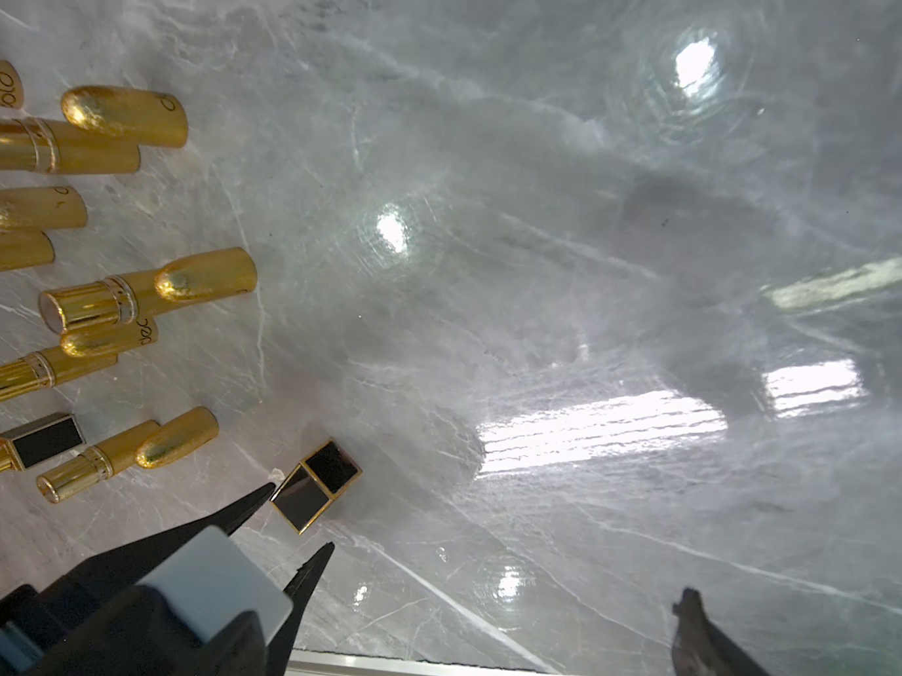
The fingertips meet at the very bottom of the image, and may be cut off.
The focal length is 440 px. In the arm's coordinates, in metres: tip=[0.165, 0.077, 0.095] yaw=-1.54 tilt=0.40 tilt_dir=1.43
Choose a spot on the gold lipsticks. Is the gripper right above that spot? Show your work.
Gold lipsticks: at (84, 302)
Going straight down, the gripper lands at: (561, 439)
Error right in the image ≈ -0.182 m
Error up in the image ≈ 0.044 m
Image right, in the arm's axes = (cos(yaw), sin(yaw)) = (cos(-1.54), sin(-1.54)) = (0.031, -1.000)
Image up, in the arm's axes = (-sin(yaw), cos(yaw)) = (1.000, 0.031)
Move = error right × image right + error up × image up = -0.182 × (0.031, -1.000) + 0.044 × (1.000, 0.031) = (0.038, 0.183) m
Target = tip + move = (0.165, 0.077) + (0.038, 0.183) = (0.203, 0.260) m
Length of the move = √(0.038² + 0.183²) = 0.187 m
Lined up (within 0.02 m)? 0.187 ≥ 0.02, so no
